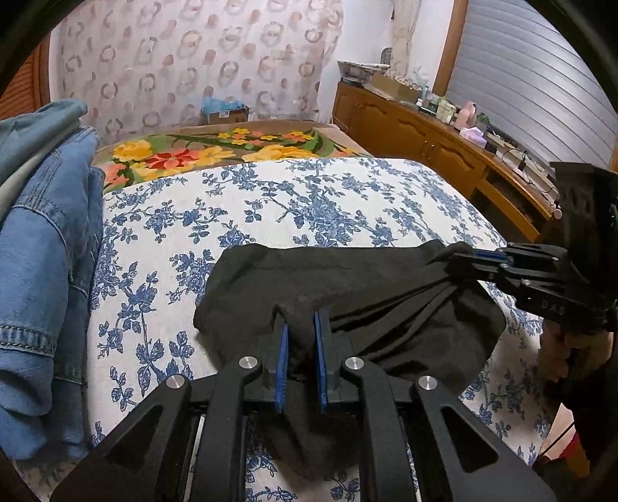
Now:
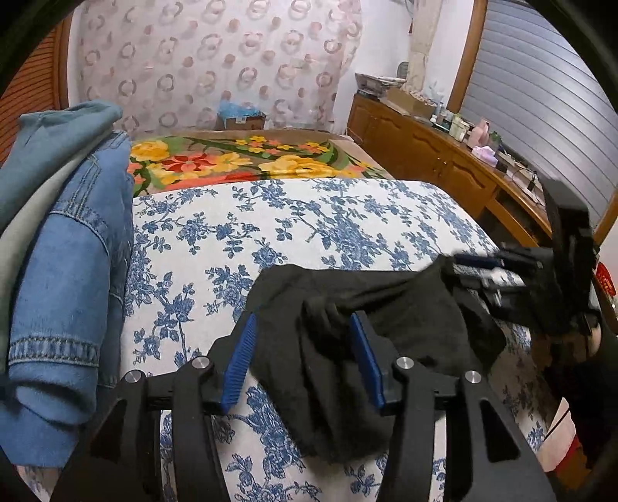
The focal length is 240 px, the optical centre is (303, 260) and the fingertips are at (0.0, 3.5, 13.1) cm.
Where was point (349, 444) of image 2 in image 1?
[322, 445]
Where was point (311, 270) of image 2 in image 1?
[278, 250]
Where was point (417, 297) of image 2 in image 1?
[401, 279]
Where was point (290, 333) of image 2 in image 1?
[251, 319]
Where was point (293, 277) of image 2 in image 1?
[256, 257]
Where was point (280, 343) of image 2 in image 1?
[240, 330]
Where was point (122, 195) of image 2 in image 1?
[83, 186]
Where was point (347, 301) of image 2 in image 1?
[318, 282]
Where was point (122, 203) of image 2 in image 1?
[84, 193]
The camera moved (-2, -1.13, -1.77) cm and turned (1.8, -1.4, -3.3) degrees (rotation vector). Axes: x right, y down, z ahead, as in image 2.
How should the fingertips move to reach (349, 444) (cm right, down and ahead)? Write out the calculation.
Same point in image 1: (322, 445)
Lens distortion: too large to triangulate
Depth ≈ 11.1 cm
Right of the camera ≈ 2.8 cm
Down from the camera ≈ 11.1 cm
From the fingertips = (right, down, depth) - fingertips = (2.8, 11.1, 11.1) - (0.0, 3.5, 13.1) = (2.8, 7.6, -2.0) cm
Between the fingers? no
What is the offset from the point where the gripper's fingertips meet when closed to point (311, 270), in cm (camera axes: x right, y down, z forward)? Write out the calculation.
Same point in image 1: (278, 250)
Lens distortion: small
Corrected for the turn = (278, 250) rotated by (-1.8, 1.4, 3.3) degrees = (284, 256)
Disparity in x = 284 - 311 = -27 px
Pixels from centre = 284 - 303 = -19 px
Depth = (focal length × move right - pixels from centre × move ahead) / disparity = (240 × (-2) - (-19) × (-1.77)) / (-27) = (-480 - 33.63) / (-27) = -513.63 / (-27) = 19.0 cm
Right of the camera = (x - centre x) × depth / focal length = (311 - 303) × 19.0 / 240 = 0.6 cm
Down from the camera = (y - centre y) × depth / focal length = (270 - 260) × 19.0 / 240 = 0.8 cm
From the fingertips = (right, down, depth) - fingertips = (0.6, 0.8, 19.0) - (0.0, 3.5, 13.1) = (0.6, -2.7, 5.9) cm
Between the fingers? no
